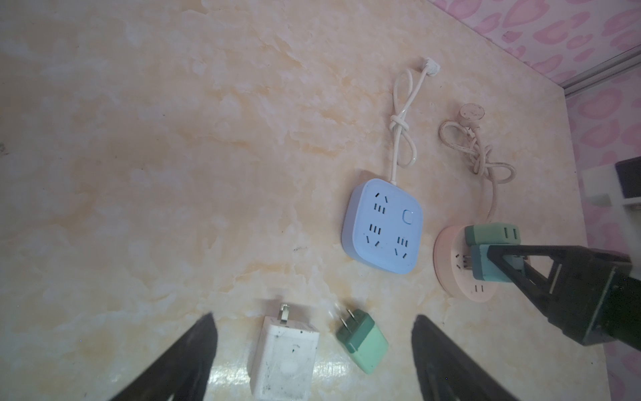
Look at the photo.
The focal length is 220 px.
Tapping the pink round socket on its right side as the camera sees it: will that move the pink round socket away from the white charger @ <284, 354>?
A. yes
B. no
B.

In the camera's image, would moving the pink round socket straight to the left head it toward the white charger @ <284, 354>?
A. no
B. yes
B.

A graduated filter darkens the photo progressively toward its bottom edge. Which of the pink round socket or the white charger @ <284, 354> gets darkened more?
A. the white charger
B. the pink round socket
A.

